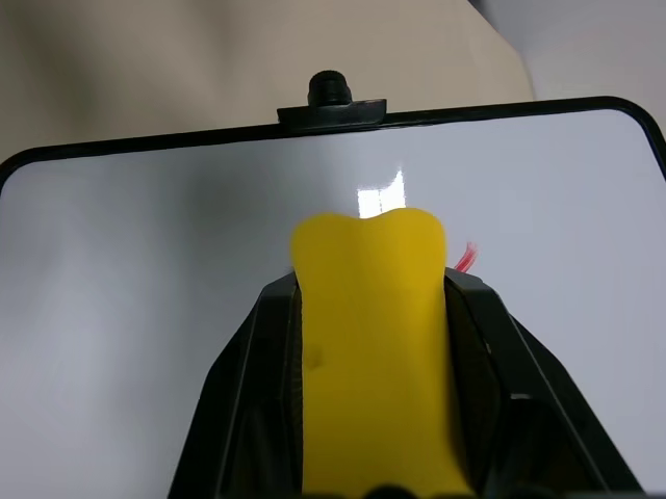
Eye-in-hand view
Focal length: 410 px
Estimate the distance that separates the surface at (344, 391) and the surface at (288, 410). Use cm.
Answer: 2
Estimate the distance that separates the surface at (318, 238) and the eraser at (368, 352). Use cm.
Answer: 3
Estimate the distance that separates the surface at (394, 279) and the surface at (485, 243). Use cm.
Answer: 4
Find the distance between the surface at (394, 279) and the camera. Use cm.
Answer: 8
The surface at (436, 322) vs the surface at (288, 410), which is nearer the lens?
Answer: surface at (288, 410)
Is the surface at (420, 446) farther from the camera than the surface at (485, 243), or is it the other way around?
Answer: surface at (485, 243)
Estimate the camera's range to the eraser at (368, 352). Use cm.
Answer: 8
